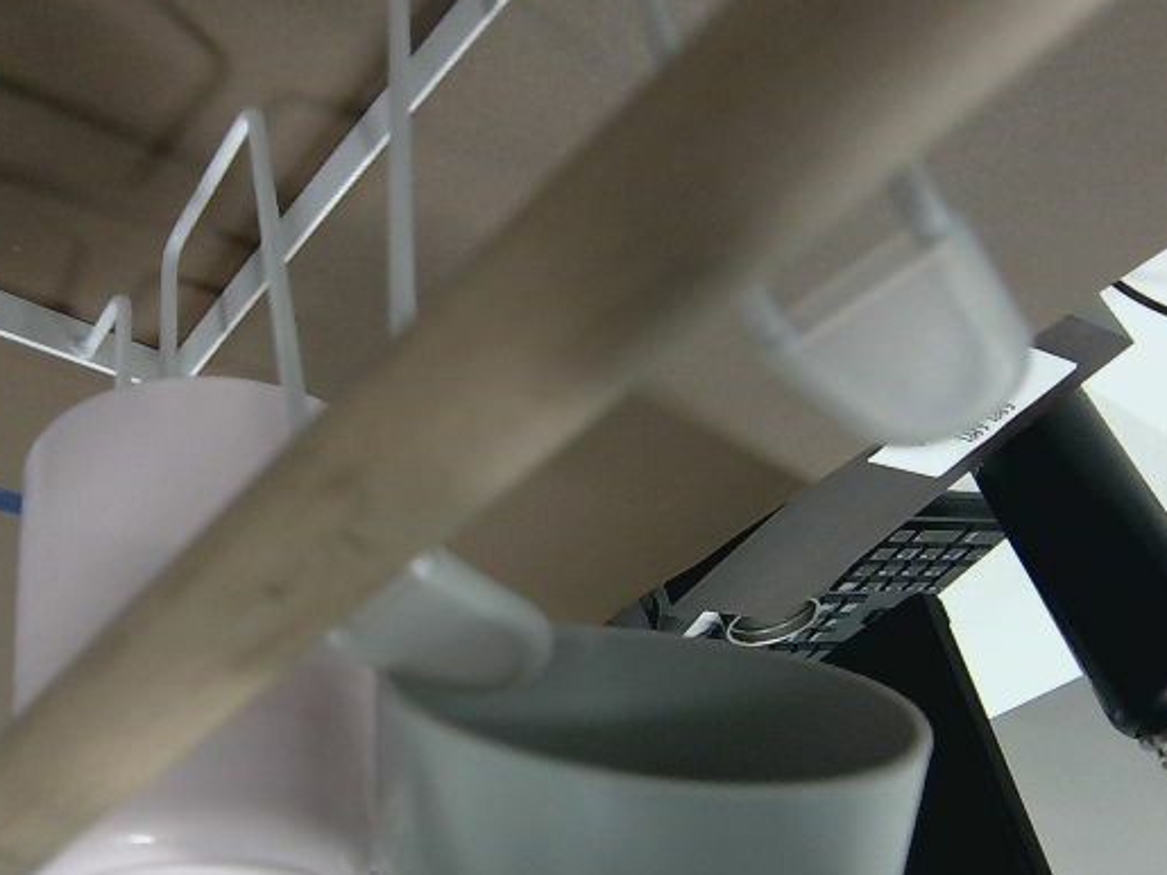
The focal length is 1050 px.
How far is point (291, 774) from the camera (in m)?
0.164
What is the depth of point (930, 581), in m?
0.693
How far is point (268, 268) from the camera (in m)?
0.259
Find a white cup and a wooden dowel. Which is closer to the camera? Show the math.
White cup: pixel (640, 848), depth ≈ 10.5 cm
Wooden dowel: pixel (816, 85), depth ≈ 5.5 cm
Depths: 5.5 < 10.5
Closer: wooden dowel
